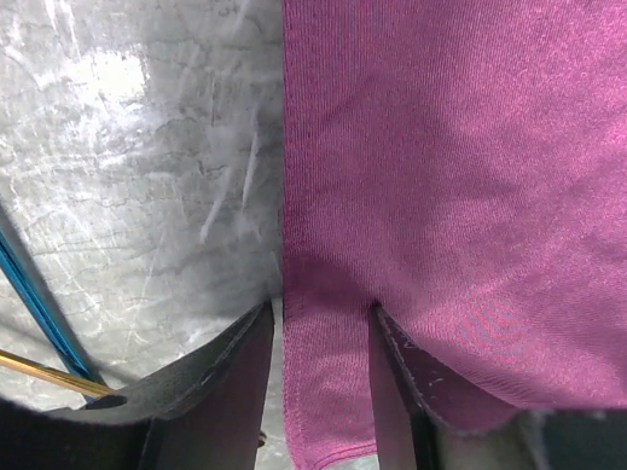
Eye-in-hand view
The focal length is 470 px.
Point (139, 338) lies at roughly 15.1 cm from the camera.
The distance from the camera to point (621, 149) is 12.8 cm.
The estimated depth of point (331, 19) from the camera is 9.9 cm.
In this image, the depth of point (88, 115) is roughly 10.7 cm.
